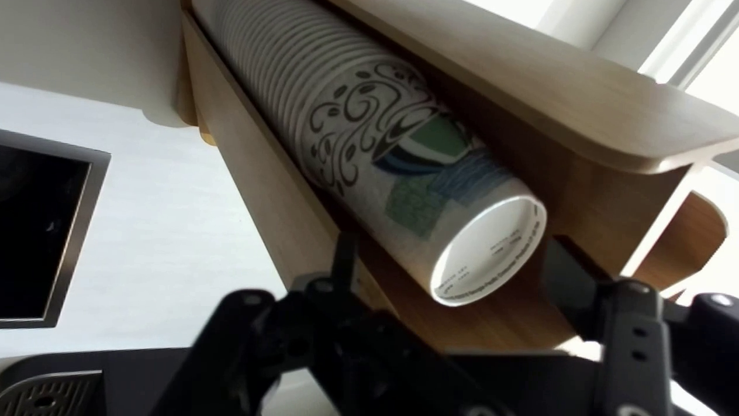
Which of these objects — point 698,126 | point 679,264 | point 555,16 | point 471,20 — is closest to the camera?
point 698,126

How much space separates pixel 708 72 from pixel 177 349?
108.1cm

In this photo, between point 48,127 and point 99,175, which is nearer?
point 48,127

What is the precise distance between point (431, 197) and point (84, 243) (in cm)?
53.9

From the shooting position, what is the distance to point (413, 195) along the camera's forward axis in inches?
7.44

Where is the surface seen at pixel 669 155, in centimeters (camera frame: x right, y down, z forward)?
(9.7, -1.7, 13.8)

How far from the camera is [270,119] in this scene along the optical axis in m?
0.267

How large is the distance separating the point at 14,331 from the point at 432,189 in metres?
0.660

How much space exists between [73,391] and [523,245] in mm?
722

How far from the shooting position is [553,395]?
0.273ft

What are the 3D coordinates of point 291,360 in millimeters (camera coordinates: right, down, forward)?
(-21, 41, 116)

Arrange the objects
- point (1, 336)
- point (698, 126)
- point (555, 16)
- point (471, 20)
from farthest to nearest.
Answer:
point (555, 16) → point (1, 336) → point (471, 20) → point (698, 126)

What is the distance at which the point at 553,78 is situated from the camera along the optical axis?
0.184 m

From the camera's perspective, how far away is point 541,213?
189 mm

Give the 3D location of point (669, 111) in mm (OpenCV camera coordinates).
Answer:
(117, -38, 166)

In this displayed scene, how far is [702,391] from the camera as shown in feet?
0.365

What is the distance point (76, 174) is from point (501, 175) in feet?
1.654

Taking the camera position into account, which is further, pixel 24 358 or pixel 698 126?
pixel 24 358

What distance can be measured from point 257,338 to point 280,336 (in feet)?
0.043

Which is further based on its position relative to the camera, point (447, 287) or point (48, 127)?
point (48, 127)

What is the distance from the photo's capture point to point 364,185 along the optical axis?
20.8cm

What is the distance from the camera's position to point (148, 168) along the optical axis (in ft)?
1.745

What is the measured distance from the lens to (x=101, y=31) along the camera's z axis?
42.7cm
